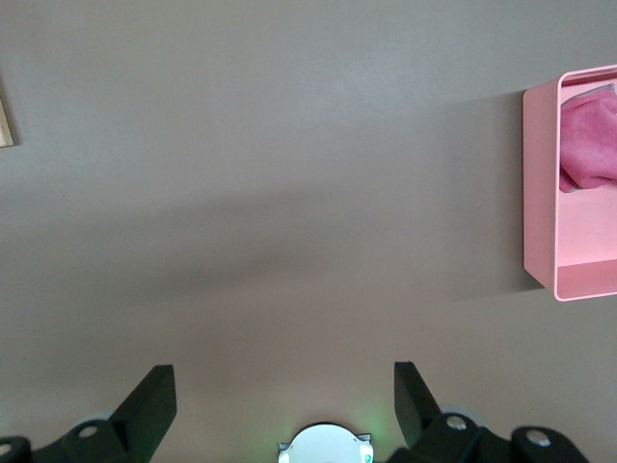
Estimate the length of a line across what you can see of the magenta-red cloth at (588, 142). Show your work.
True size ≈ 14.4 cm
Edge pixels: (588, 92), (588, 188)
Apparent size = 188 - 92 = 96 px
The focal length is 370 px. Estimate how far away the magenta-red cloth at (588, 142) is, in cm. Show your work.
Distance from the camera = focal length · true size / apparent size = 370 · 14.4 / 96 = 55.5 cm
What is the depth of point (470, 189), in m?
0.608
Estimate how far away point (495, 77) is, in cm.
56.6
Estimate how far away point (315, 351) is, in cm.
68.2
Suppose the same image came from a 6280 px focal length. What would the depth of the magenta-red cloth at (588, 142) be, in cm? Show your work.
Distance from the camera = focal length · true size / apparent size = 6280 · 14.4 / 96 = 942.0 cm
